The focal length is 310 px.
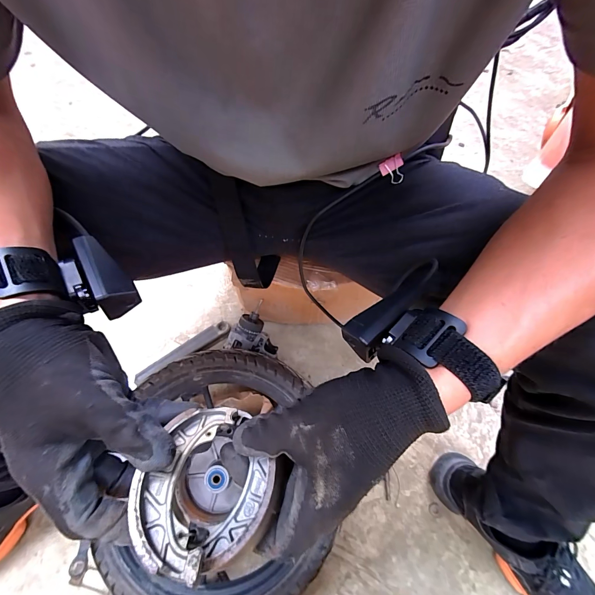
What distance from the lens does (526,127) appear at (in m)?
0.983

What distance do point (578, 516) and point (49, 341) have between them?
0.496 meters

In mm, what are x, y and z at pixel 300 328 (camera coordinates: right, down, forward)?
(7, 67, 669)

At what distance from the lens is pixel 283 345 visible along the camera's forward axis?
0.650m

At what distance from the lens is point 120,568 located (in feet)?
1.367

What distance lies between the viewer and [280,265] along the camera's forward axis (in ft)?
1.694

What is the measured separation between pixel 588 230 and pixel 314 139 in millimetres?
187

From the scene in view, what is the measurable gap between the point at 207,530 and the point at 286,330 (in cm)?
47.7

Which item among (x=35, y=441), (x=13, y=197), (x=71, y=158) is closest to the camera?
(x=35, y=441)

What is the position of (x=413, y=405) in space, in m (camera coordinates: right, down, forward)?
(0.064, 0.060, 0.168)

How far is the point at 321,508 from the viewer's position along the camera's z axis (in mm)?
170

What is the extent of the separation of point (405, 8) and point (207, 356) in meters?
0.473

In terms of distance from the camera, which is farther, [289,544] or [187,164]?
[187,164]

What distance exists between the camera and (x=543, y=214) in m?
0.193

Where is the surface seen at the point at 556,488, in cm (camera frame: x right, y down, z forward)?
(27.7, 20.4, 32.5)

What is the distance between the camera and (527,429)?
0.306 meters

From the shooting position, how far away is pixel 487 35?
6.90 inches

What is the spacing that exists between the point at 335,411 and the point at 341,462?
2.7 cm

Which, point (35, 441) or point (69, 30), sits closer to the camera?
point (35, 441)

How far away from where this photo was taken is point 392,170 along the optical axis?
0.338 m

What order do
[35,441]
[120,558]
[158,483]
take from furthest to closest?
1. [120,558]
2. [158,483]
3. [35,441]

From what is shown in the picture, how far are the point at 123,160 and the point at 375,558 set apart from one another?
0.678m

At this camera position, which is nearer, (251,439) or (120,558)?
(251,439)
